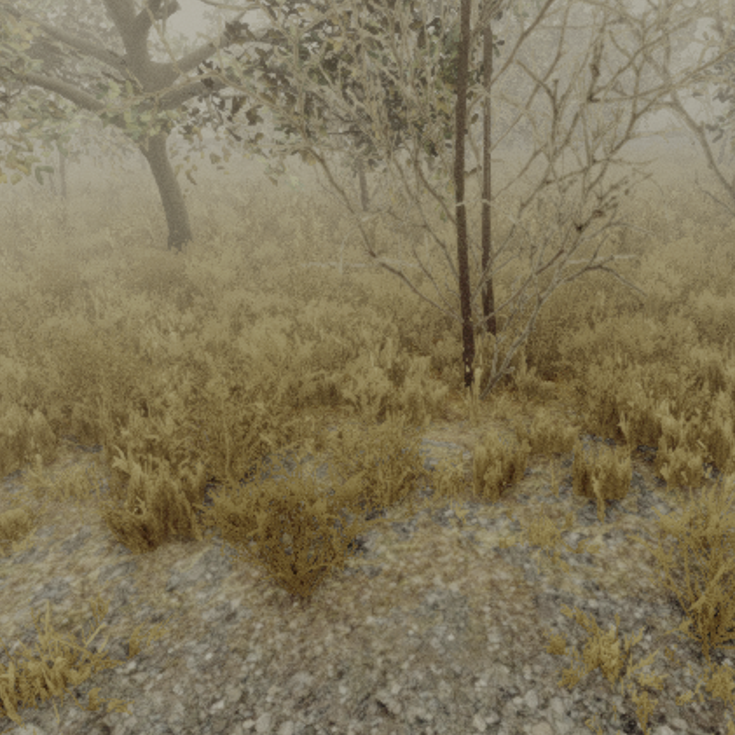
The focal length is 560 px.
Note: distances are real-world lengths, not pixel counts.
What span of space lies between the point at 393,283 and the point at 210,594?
340 cm

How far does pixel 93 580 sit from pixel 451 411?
2.56 metres

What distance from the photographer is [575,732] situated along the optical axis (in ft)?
6.52

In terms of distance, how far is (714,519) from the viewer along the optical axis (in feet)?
6.86

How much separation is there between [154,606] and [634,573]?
88.0 inches

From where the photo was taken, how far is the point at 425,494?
3.24m

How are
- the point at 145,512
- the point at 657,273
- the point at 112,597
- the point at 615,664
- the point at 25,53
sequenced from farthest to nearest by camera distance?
the point at 25,53
the point at 657,273
the point at 145,512
the point at 112,597
the point at 615,664

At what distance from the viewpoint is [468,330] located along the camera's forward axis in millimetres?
4480

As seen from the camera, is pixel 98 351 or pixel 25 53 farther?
pixel 25 53

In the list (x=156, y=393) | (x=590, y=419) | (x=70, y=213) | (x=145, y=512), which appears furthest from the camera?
(x=70, y=213)

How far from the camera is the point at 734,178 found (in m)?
6.22

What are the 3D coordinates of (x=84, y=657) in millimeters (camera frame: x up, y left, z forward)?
(-1123, 1082, 2340)

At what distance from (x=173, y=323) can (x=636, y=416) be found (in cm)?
400

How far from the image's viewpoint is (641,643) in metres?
2.27

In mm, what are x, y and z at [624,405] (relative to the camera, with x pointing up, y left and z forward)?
(-247, -1665, 3464)

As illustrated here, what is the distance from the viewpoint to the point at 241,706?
2210 millimetres

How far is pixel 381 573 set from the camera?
2738 mm

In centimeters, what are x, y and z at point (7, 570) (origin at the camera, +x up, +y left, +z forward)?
(-98, 174, 297)

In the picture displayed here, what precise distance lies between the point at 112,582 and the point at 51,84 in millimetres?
6288

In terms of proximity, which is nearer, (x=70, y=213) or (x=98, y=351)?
(x=98, y=351)

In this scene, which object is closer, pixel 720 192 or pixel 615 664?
pixel 615 664

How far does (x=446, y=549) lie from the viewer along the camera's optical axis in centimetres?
285

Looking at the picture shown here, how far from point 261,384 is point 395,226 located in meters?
5.33
